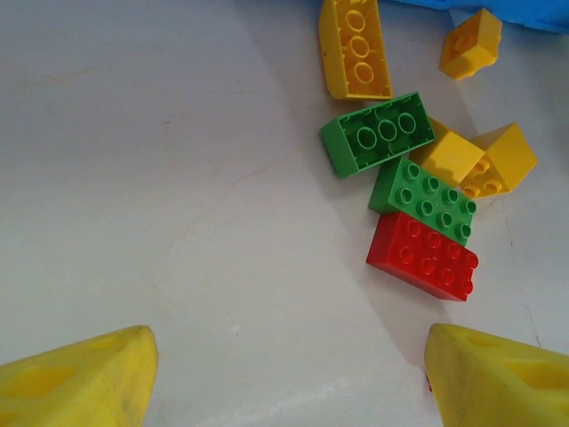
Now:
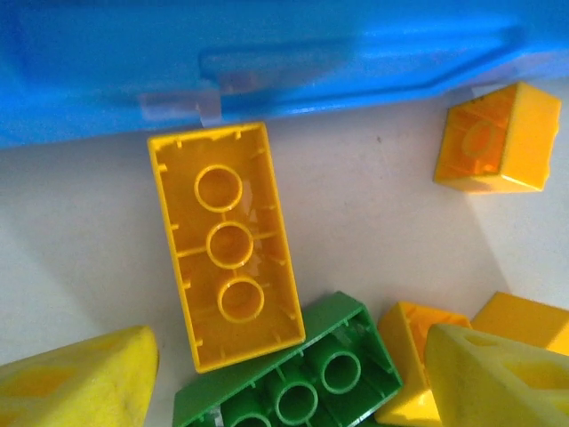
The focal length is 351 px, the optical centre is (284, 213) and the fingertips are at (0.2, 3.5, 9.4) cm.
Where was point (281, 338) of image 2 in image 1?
[382, 94]
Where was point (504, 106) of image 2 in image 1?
[475, 22]
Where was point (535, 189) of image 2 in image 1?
[492, 59]
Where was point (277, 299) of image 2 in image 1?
[379, 78]
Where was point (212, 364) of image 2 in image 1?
[354, 94]
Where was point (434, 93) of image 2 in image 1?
[445, 8]
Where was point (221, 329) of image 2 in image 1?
[356, 82]
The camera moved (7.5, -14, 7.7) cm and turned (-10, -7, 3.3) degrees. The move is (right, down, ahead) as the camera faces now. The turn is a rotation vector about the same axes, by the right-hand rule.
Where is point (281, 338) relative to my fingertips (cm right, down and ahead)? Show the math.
In image 1: (382, 94)
Lens distortion: small
Without the rotation = (382, 94) rotated by (10, 7, -3.3) degrees = (431, 6)
Shift in y = 6 - 338 = -332 px
Pixels from centre = 6 - 213 = -207 px
Depth = (focal length * move down - pixels from centre * move ahead) / shift = (351 * (-14) - (-207) * 7.7) / (-332) = (-4914 - (-1593.9)) / (-332) = -3320.1 / (-332) = 10.0 cm
Right of the camera = (x - centre x) * depth / focal length = (281 - 284) * 10.0 / 351 = -0.1 cm
Down from the camera = (y - centre y) * depth / focal length = (338 - 213) * 10.0 / 351 = 3.6 cm
Offset = (right, down, depth) - fingertips = (-0.1, 3.6, 10.0) - (0.2, 3.5, 9.4) = (-0.3, 0.1, 0.6) cm
Between the fingers? maybe
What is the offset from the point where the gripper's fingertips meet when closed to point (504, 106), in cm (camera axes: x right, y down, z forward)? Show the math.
In image 1: (475, 22)
Lens distortion: small
Without the rotation = (475, 22) rotated by (10, 7, -3.3) degrees = (550, -104)
Shift in y = -104 - 106 = -210 px
Pixels from centre = -104 - 213 = -317 px
Depth = (focal length * move down - pixels from centre * move ahead) / shift = (351 * (-14) - (-317) * 7.7) / (-210) = (-4914 - (-2440.9)) / (-210) = -2473.1 / (-210) = 11.8 cm
Right of the camera = (x - centre x) * depth / focal length = (504 - 284) * 11.8 / 351 = 7.4 cm
Down from the camera = (y - centre y) * depth / focal length = (106 - 213) * 11.8 / 351 = -3.6 cm
Offset = (right, down, depth) - fingertips = (7.4, -3.6, 11.8) - (0.2, 3.5, 9.4) = (7.2, -7.1, 2.4) cm
Between the fingers? no
